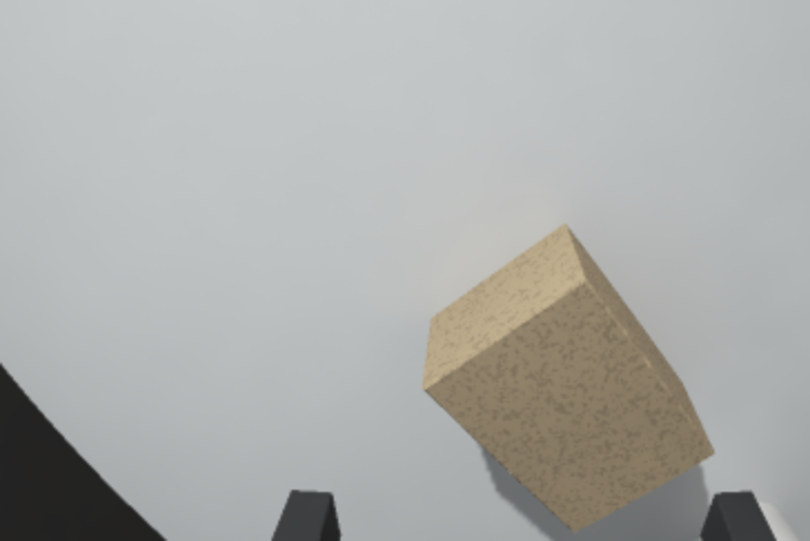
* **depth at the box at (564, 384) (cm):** 17.8
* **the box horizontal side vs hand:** right
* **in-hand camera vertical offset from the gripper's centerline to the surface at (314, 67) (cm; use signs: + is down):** -8.0
